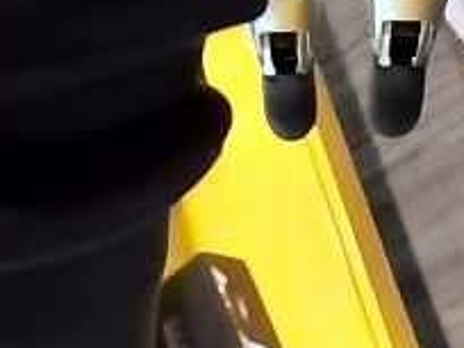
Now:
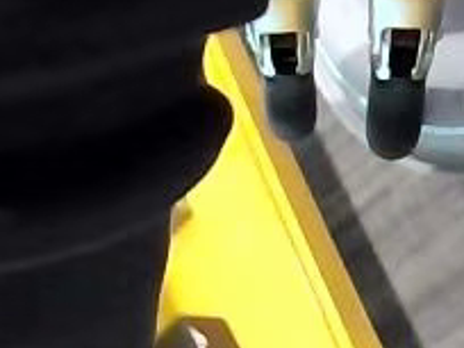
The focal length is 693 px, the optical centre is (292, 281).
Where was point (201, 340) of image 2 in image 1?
[220, 278]
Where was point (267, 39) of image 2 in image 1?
on the gripper
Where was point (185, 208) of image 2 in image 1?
hidden
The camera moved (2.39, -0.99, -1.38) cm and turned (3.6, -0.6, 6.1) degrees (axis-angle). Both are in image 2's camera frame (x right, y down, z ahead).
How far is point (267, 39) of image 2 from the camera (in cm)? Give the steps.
Same point in image 1: it moves with the camera, so can't triangulate
Depth ≈ 13.1 cm
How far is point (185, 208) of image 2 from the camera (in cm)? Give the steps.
Same point in image 1: hidden, so can't triangulate
Depth ≈ 59.0 cm
